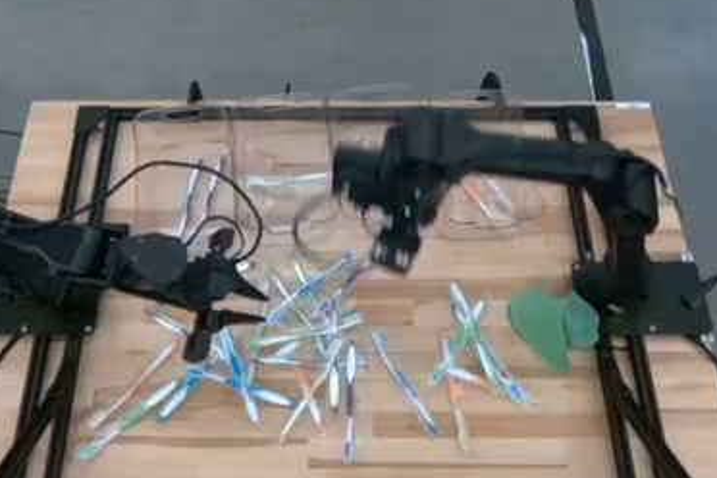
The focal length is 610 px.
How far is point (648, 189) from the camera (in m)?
0.689
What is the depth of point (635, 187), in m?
0.690
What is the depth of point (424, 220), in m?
0.799
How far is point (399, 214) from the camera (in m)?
0.801
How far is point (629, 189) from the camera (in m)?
0.691
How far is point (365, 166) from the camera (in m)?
0.716
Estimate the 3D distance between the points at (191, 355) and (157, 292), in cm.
9.1
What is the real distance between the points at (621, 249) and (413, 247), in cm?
27.5
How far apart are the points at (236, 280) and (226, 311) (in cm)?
4.5
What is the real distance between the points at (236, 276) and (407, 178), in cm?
29.6
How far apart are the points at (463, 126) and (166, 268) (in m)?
0.372
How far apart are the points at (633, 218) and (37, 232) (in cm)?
68.5
